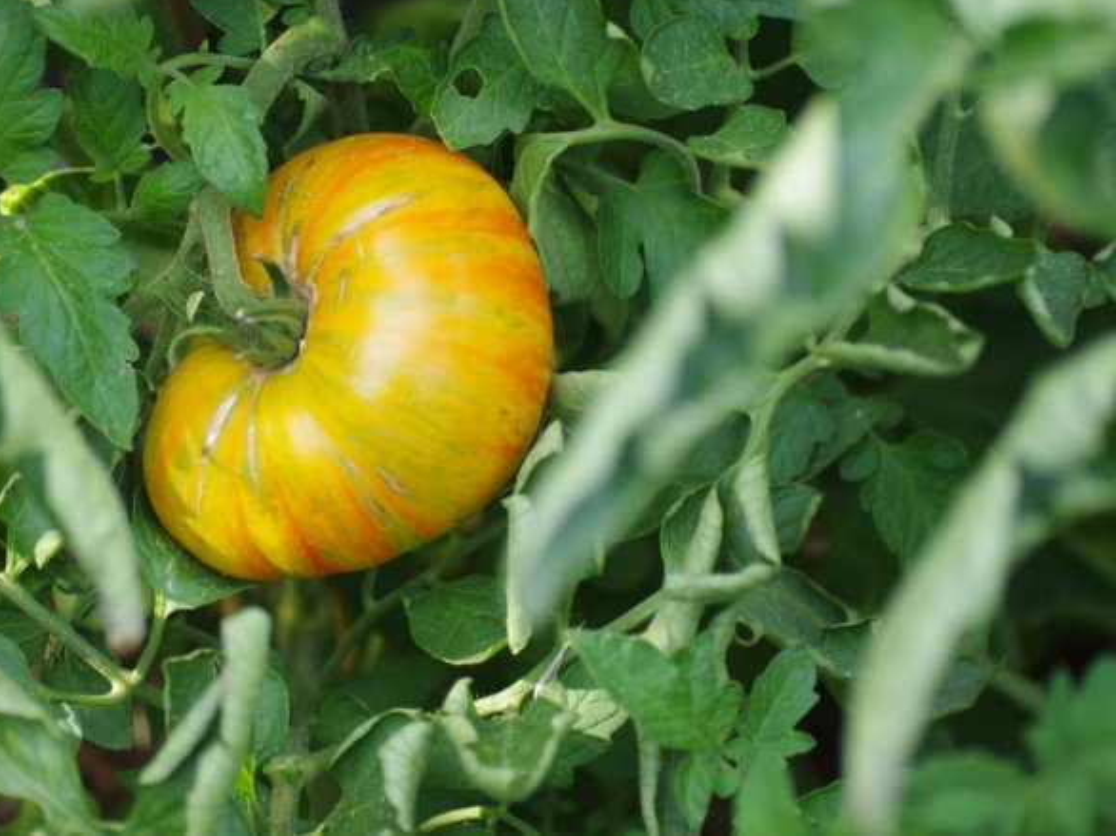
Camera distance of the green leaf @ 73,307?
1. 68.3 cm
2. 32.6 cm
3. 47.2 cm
3.
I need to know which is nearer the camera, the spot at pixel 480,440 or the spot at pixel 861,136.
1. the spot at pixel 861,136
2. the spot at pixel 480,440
1.
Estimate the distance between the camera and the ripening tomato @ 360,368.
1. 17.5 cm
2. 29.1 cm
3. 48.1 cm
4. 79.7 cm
3.
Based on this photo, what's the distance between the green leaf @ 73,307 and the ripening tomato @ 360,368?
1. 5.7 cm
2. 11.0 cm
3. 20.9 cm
1.
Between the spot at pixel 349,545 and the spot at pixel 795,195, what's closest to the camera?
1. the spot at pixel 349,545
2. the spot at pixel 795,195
2.
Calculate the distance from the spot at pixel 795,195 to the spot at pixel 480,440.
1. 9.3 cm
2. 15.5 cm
2.
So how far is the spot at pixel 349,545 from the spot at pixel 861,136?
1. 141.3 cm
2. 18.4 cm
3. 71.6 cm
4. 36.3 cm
2.
